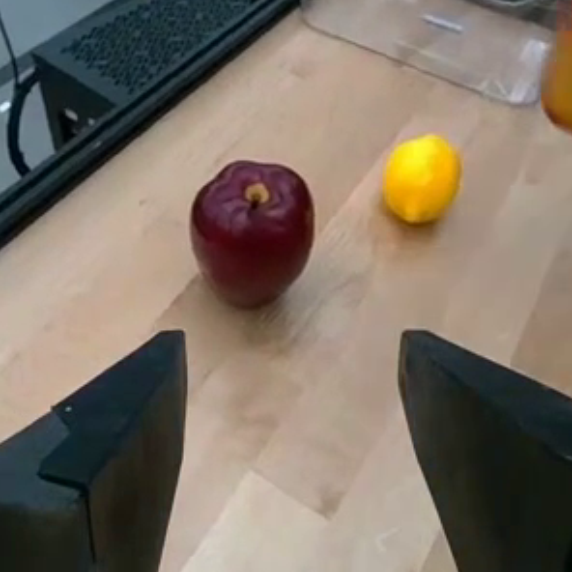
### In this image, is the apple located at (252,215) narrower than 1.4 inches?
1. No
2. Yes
1. No

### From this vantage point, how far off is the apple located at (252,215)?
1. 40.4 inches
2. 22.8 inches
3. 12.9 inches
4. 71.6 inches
3. 12.9 inches

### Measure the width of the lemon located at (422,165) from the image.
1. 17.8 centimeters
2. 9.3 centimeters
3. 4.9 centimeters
3. 4.9 centimeters

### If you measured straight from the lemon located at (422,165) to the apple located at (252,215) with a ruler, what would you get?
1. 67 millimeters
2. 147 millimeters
2. 147 millimeters

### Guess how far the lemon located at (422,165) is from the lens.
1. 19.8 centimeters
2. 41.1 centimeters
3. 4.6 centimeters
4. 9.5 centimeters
2. 41.1 centimeters

